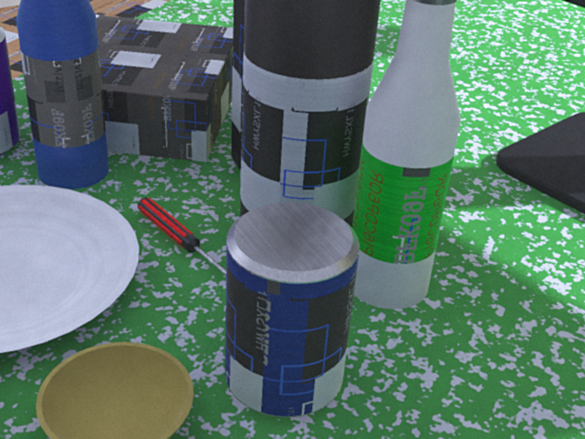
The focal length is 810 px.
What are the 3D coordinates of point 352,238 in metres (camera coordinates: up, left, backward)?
(-0.010, -0.033, -0.449)

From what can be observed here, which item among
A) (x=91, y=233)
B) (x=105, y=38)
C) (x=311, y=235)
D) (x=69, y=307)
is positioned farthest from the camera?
(x=105, y=38)

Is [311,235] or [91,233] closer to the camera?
[311,235]

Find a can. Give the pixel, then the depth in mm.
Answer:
[288, 307], 430 mm

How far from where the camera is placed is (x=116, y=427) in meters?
0.464

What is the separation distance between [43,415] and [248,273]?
0.458 feet

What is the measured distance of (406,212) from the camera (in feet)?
1.722

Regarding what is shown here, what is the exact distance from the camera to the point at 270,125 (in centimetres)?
53.8

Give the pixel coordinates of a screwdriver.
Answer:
(173, 229)

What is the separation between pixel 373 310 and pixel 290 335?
0.459ft

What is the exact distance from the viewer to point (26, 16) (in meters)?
0.599

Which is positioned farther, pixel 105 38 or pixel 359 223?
pixel 105 38

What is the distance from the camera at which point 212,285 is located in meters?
0.581

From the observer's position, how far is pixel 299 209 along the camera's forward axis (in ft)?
1.541

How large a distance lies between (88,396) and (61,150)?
246mm

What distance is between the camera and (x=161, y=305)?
1.838 feet

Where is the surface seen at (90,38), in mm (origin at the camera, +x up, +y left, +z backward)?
(139, 155, -619)

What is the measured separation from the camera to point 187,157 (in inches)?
28.45

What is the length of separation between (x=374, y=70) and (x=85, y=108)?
38.2 cm

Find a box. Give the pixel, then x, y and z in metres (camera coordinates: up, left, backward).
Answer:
(164, 85), at (0.117, 0.113, -0.709)
